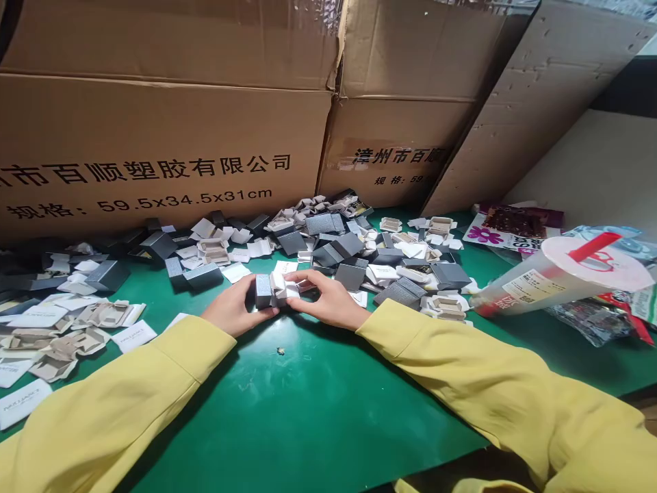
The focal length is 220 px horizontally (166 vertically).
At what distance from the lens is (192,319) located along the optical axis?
262mm

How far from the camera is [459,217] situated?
69.0 centimetres

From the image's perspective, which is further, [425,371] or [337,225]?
[337,225]

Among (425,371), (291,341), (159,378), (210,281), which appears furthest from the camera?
(210,281)

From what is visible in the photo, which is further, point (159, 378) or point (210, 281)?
point (210, 281)

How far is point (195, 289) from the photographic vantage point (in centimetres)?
32.4

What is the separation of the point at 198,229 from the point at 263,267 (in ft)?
0.540

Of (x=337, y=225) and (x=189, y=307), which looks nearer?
(x=189, y=307)

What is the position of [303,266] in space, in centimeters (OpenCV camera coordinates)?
(-4.8, 5.1, 40.9)

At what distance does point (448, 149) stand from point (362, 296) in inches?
18.02

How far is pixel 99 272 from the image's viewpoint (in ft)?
0.936

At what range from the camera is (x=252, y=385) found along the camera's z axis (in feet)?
0.815

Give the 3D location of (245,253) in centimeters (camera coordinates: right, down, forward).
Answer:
(-16.1, 1.8, 40.5)

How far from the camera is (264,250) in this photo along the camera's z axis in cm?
40.8

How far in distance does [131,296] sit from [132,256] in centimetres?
10.0

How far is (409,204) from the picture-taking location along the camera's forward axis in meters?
0.598

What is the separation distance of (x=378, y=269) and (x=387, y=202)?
0.928ft

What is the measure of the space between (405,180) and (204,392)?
2.074 ft

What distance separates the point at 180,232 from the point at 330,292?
1.129 ft

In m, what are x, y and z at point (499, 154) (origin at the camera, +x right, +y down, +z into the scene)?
(0.385, -0.278, 0.552)

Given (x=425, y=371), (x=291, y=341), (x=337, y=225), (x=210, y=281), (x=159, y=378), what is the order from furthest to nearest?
1. (x=337, y=225)
2. (x=210, y=281)
3. (x=291, y=341)
4. (x=425, y=371)
5. (x=159, y=378)

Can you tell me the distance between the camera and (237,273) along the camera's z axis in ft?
1.232

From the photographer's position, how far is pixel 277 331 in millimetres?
311
